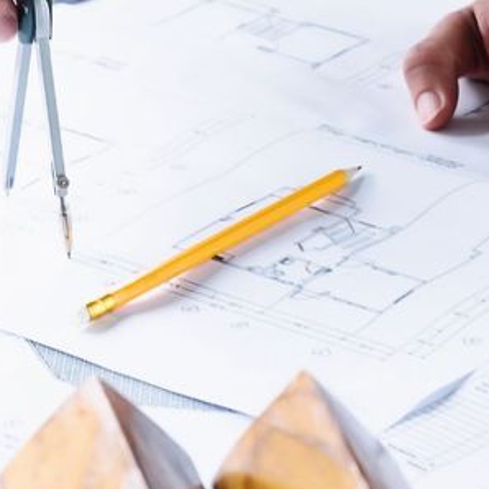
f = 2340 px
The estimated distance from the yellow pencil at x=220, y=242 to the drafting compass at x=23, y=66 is five inches.
